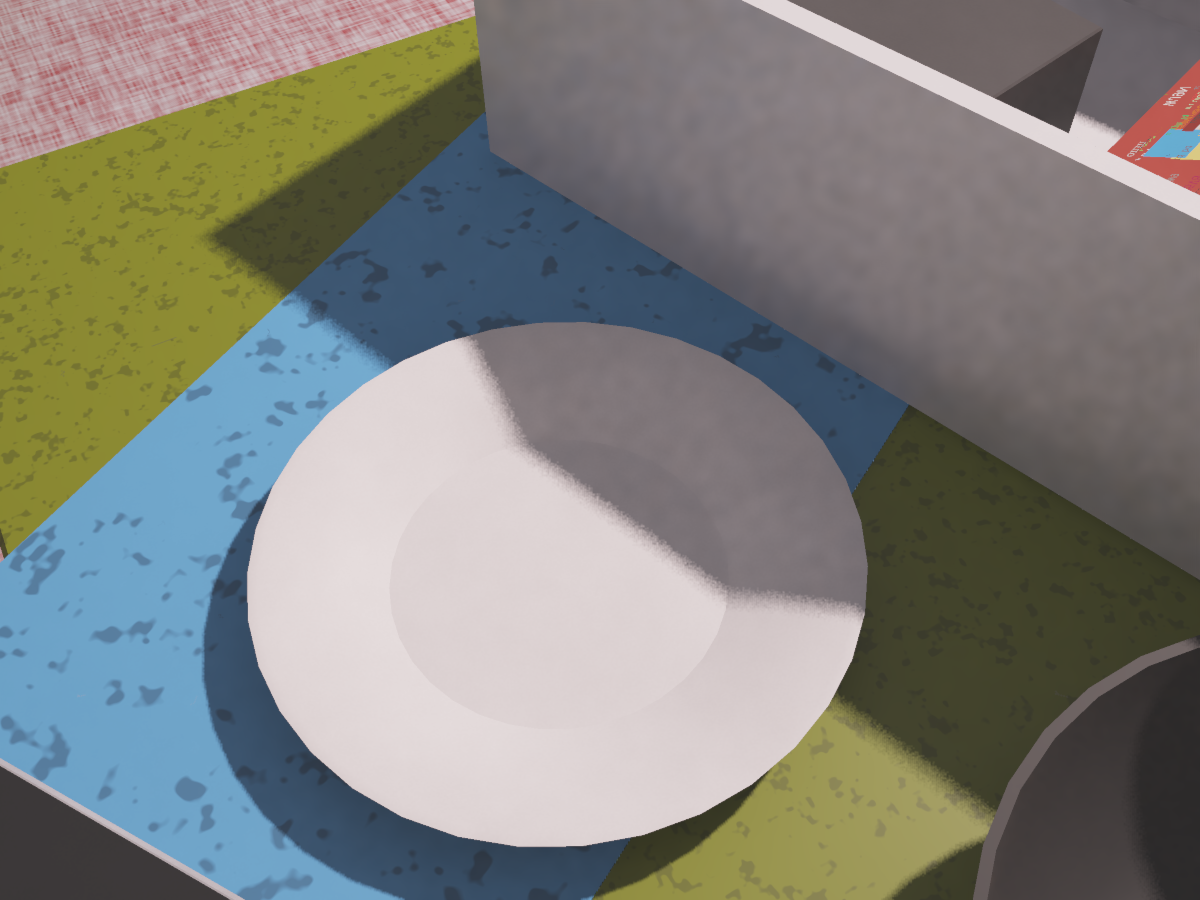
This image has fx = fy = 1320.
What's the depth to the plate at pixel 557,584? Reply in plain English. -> In camera coordinates, the plate at pixel 557,584 has a depth of 15.7 inches.
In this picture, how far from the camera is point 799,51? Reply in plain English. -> The estimated depth of point 799,51 from the camera is 15.0 inches.
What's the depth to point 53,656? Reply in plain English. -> The camera depth at point 53,656 is 15.4 inches.
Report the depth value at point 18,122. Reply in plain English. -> Along the camera's viewing axis, point 18,122 is 66.2 inches out.
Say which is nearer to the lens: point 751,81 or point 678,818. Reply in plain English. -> Looking at point 751,81 and point 678,818, what sits nearer the lens is point 678,818.
